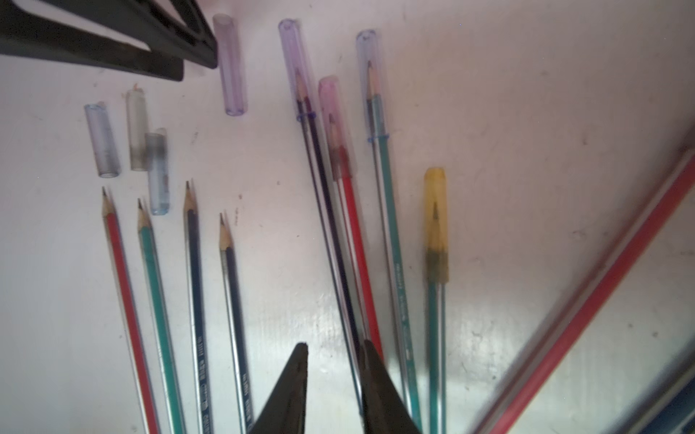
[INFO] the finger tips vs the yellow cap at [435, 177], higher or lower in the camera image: lower
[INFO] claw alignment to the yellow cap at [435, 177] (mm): right 45, up 53
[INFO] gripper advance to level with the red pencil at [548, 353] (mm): 5
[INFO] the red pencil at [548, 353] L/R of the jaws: right
